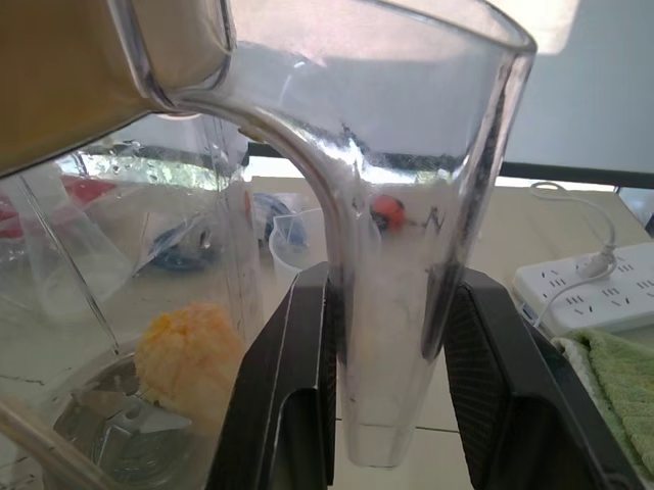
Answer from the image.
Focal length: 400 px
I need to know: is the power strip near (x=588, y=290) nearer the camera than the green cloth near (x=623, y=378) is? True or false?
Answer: False
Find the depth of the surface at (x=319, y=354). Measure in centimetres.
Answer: It's 6.2 centimetres away.
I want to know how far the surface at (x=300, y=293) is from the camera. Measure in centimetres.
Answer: Looks like 7.4 centimetres.
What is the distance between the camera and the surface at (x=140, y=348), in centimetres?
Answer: Maybe 16.1 centimetres.
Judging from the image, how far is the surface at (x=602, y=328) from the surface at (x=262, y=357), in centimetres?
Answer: That's roughly 42.7 centimetres.
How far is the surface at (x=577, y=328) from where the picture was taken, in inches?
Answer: The depth is 14.8 inches.
